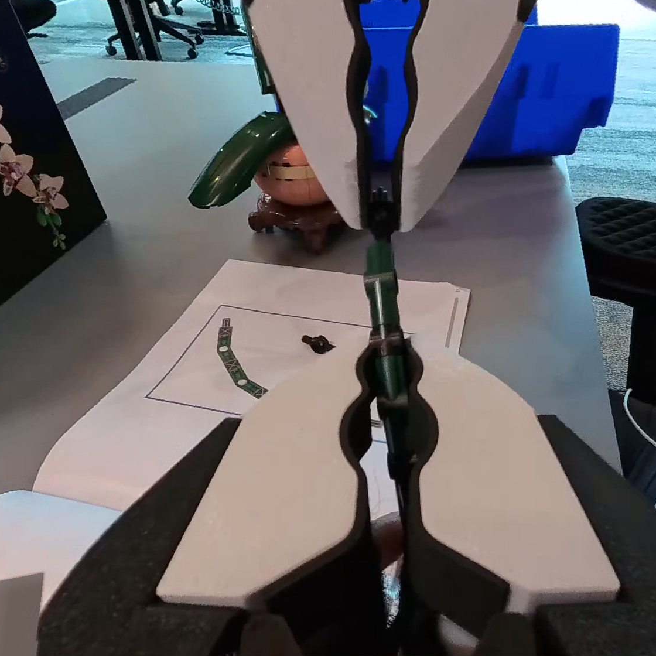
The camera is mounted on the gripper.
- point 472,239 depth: 0.357 metres
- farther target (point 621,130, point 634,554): Point 621,130
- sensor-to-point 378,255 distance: 0.124 metres
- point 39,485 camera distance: 0.227 metres
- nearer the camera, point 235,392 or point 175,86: Point 235,392
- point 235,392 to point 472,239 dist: 0.214 metres
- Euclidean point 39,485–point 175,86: 0.627 metres
